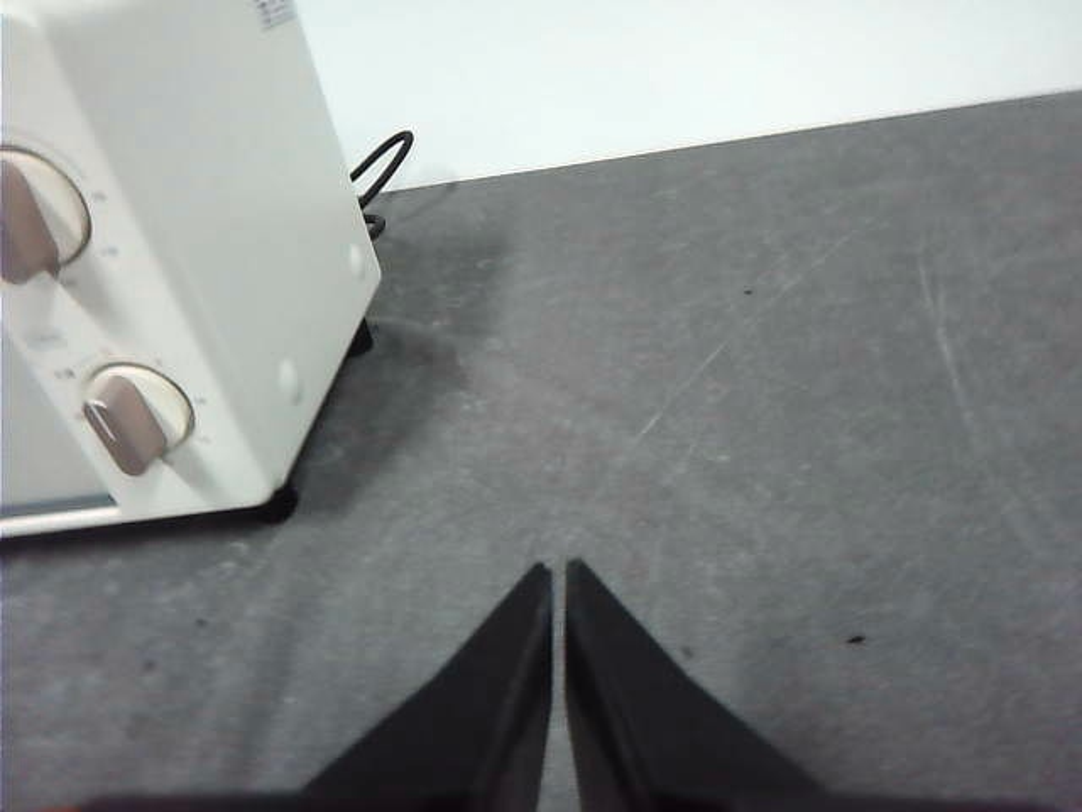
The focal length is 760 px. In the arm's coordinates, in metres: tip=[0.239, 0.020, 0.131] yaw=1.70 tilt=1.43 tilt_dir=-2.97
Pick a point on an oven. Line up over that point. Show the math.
Oven: pixel (169, 254)
Where the gripper would land: below the image
Gap right in the image: about -0.121 m
Gap up in the image: about 0.146 m
Image right, in the arm's axes = (cos(yaw), sin(yaw)) = (cos(1.70), sin(1.70)) = (-0.129, 0.992)
Image up, in the arm's axes = (-sin(yaw), cos(yaw)) = (-0.992, -0.129)
Move = gap right * image right + gap up * image up = -0.121 * (-0.129, 0.992) + 0.146 * (-0.992, -0.129) = (-0.129, -0.139) m
Goal = tip + move = (0.239, 0.020) + (-0.129, -0.139) = (0.110, -0.119) m
Distance to move = sqrt((-0.129)^2 + (-0.139)^2) = 0.190 m
Already lined up (within 0.02 m)? 0.190 >= 0.02, so no
